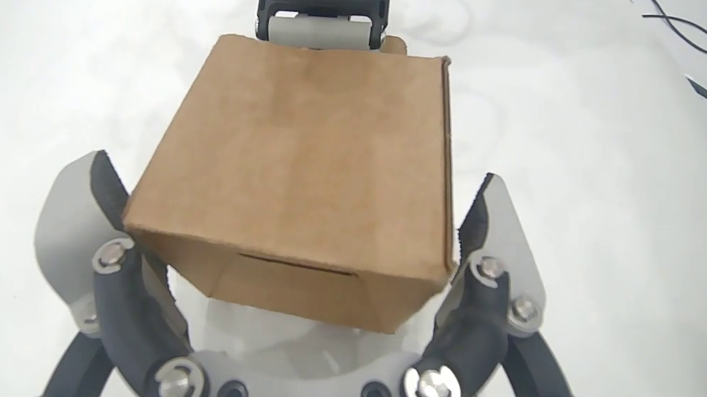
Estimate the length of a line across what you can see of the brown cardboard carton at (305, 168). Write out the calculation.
Real span ≈ 8.4 cm
Edge pixels: (162, 139), (451, 199)
Apparent span = √((451 - 162)² + (199 - 139)²) = 295 px
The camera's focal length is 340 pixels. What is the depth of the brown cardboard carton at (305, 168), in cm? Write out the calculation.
Depth = focal length × real span / apparent span = 340 × 8.4 / 295 = 9.7 cm
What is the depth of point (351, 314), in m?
0.116
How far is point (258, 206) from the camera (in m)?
0.087
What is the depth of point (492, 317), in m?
0.073
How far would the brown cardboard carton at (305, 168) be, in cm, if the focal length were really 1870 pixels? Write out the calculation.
Depth = focal length × real span / apparent span = 1870 × 8.4 / 295 = 53.2 cm
